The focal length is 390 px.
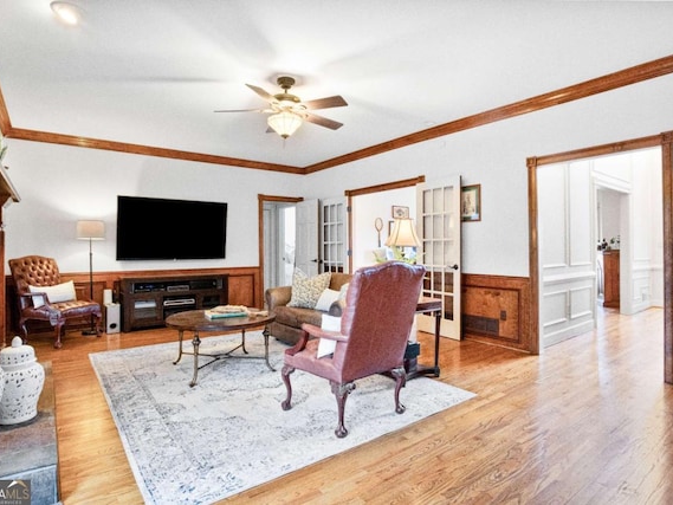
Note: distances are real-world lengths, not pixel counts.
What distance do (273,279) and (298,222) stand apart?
1734mm

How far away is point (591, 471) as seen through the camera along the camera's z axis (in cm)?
199

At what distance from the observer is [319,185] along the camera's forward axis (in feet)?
23.4

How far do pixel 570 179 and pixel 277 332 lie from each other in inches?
162

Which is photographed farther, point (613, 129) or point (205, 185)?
point (205, 185)

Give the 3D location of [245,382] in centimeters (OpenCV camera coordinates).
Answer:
(-77, 109, 327)

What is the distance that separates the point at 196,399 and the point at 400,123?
380 cm

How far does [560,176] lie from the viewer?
477 centimetres

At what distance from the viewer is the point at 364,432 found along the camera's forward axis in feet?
7.85

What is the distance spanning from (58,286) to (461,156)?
207 inches

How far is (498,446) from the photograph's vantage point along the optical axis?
87.9 inches

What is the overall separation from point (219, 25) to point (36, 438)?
105 inches

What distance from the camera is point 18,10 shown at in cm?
247

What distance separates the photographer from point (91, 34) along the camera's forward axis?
2.76 metres

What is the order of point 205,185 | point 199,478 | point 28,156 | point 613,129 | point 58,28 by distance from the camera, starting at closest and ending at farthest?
point 199,478 < point 58,28 < point 613,129 < point 28,156 < point 205,185

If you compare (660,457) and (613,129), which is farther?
(613,129)

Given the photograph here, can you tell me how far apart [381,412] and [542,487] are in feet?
3.47

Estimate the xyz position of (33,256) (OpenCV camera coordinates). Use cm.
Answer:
(-384, 5, 492)

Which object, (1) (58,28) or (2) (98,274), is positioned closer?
(1) (58,28)

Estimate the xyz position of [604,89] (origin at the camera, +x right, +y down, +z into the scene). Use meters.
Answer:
(2.45, -1.49, 3.57)

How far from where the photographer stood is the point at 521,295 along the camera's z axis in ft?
14.0

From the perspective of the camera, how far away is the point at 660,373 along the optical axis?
136 inches

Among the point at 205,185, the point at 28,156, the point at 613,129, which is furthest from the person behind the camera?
the point at 205,185
